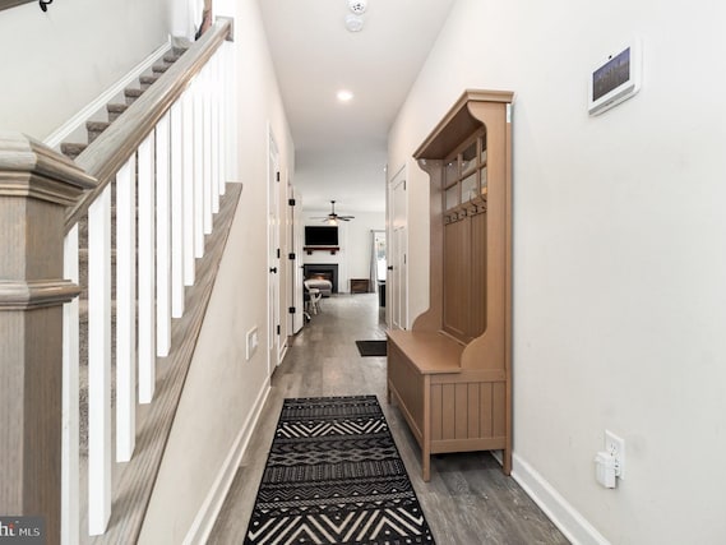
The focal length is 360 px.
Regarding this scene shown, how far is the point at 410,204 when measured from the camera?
390 centimetres

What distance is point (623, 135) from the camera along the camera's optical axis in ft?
3.75

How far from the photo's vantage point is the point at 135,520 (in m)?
0.76

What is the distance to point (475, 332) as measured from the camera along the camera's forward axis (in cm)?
205

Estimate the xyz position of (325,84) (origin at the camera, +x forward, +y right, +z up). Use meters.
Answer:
(3.65, -0.37, 1.88)

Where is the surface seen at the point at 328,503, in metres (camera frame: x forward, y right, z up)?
(1.58, -0.15, -1.00)

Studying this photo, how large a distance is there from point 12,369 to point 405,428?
2.15 m

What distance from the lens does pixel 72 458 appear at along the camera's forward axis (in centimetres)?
57

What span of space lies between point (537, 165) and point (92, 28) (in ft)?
9.11

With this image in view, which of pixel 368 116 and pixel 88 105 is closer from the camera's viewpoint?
pixel 88 105

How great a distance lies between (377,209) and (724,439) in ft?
37.3

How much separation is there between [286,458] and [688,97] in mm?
2158

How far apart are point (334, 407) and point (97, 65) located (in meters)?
2.76

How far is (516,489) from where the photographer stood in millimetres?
1654

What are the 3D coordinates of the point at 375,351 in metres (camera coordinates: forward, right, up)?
(4.19, 0.15, -0.91)

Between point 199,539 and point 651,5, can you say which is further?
point 199,539

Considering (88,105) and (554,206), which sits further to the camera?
(88,105)

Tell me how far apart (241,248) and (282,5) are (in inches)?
71.4

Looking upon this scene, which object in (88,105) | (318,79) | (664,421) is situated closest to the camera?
(664,421)

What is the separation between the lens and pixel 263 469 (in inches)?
72.3

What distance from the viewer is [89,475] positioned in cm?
69

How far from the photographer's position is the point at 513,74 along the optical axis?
69.8 inches

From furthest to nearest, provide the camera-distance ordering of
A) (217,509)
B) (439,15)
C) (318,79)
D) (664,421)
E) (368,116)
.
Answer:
(368,116), (318,79), (439,15), (217,509), (664,421)
